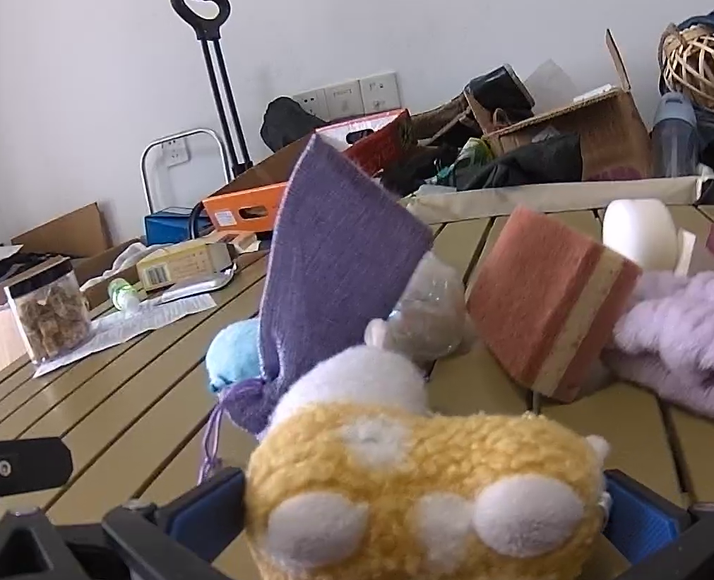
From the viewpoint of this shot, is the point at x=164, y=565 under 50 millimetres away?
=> No.
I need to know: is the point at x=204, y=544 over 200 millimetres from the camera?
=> No.
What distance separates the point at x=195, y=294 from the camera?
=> 589 millimetres.
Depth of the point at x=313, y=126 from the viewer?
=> 1151 millimetres.
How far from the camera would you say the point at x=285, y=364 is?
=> 227 millimetres.
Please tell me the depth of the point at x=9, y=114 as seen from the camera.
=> 1542 millimetres.
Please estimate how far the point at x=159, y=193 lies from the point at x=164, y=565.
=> 1519 millimetres.
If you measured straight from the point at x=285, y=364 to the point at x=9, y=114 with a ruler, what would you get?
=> 1950 millimetres.
